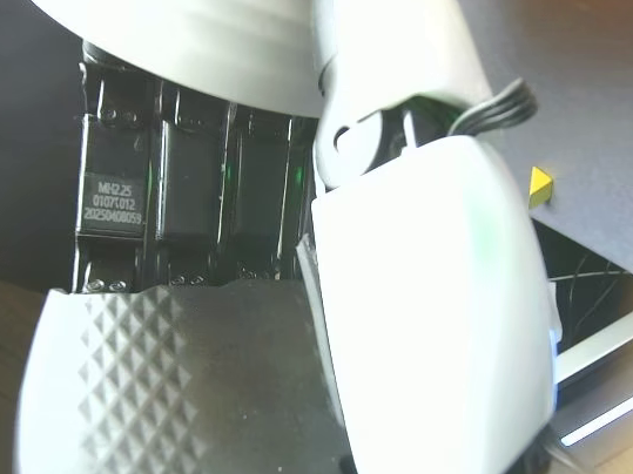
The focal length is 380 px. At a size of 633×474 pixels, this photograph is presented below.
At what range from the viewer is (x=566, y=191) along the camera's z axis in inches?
15.05

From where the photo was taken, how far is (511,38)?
0.339 meters

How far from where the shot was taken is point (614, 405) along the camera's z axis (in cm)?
42.5

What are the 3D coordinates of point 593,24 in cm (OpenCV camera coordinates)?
(19.0, -14.7, 25.6)

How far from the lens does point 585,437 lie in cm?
41.5

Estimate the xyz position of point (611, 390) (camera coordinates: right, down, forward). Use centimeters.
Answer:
(36.9, 19.1, 44.1)

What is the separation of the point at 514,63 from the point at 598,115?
97mm

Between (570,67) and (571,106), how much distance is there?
0.034m

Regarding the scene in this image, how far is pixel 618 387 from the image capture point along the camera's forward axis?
0.439 m

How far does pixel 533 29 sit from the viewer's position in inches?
12.17

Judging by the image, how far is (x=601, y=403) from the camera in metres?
0.435

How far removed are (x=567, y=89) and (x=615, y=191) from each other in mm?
97

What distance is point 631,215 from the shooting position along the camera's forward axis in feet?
1.023

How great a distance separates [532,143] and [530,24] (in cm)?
12.4

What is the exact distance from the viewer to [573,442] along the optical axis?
41.7cm

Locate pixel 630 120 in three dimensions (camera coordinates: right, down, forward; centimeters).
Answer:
(22.7, -8.5, 26.7)

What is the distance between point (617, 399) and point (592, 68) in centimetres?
39.4
